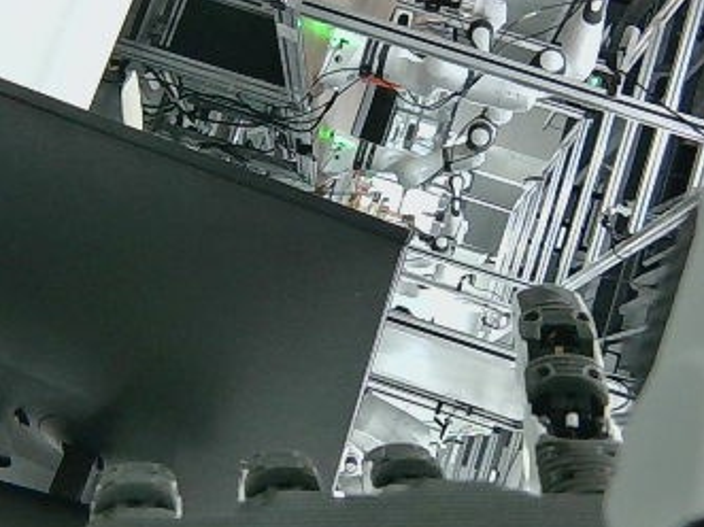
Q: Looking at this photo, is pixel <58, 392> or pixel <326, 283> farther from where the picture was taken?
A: pixel <58, 392>
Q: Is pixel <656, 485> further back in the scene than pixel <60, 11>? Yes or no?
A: no
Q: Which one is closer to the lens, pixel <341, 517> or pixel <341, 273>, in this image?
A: pixel <341, 517>
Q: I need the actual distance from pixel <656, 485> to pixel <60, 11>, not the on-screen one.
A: 101.8 cm
